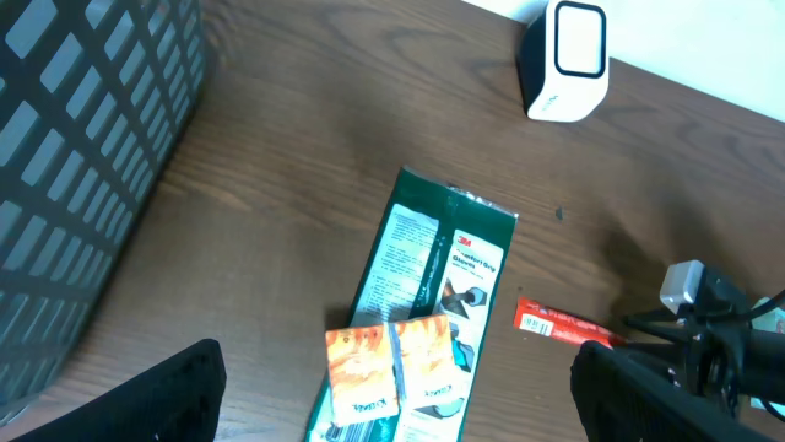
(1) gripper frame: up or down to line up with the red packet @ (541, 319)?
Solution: down
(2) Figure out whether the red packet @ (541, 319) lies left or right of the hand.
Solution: right
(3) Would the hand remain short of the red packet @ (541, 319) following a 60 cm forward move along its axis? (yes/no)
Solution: no
